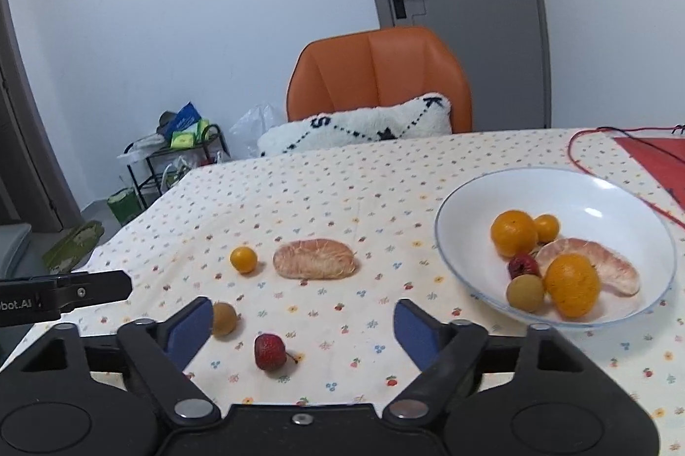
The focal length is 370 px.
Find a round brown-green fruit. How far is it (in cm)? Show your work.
Pixel: (224, 318)
Edge pixels: (225, 336), (226, 302)
Size in pixels = sqrt((226 - 225)^2 + (336 - 302)^2) = 34 px
Actual size: about 2.6 cm
Depth = focal length * actual size / size in pixels = 370 * 2.6 / 34 = 28.3 cm
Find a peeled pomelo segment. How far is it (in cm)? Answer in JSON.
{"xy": [314, 259], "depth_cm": 30.9}
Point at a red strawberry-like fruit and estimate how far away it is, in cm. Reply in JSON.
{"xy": [270, 351], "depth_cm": 22.5}
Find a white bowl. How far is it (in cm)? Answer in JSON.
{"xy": [611, 196], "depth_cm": 24.5}
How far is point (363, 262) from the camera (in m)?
0.31
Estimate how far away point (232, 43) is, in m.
1.83
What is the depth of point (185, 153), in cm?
200.2
